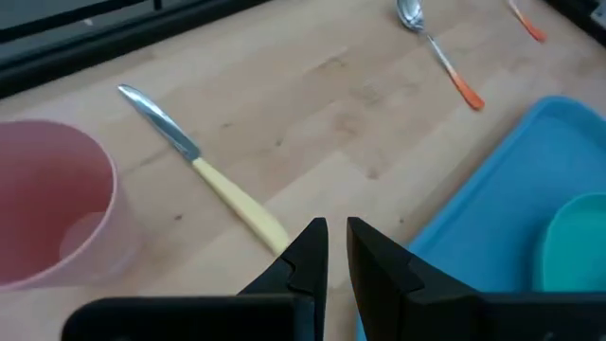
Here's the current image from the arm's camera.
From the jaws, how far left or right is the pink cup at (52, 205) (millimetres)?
178 mm to the left
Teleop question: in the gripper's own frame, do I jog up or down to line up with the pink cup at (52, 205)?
down
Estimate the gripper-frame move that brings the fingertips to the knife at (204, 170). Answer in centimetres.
9.8 cm to the left, 3.3 cm down, 15.3 cm forward
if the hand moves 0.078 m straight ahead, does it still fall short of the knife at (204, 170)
yes
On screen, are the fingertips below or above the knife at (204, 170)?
below
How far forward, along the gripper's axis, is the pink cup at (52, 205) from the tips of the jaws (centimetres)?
8.4 cm
